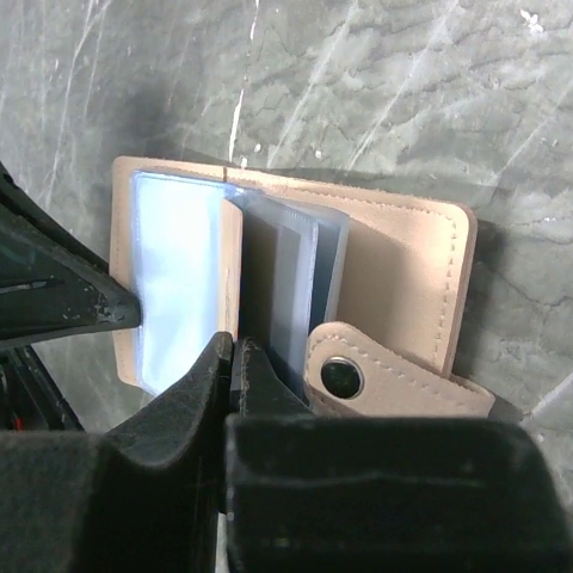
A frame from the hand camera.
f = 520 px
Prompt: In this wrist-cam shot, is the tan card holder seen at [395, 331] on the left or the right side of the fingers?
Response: Right.

